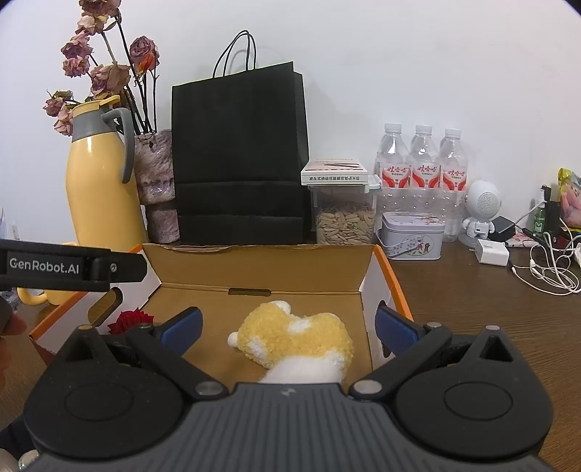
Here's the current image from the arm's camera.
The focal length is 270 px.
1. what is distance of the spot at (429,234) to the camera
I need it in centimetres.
40.7
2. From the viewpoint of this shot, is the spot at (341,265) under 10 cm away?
no
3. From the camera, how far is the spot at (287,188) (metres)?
0.445
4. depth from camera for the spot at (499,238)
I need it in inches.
17.4
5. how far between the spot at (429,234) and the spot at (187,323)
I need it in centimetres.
40.8
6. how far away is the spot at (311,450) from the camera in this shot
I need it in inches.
1.5
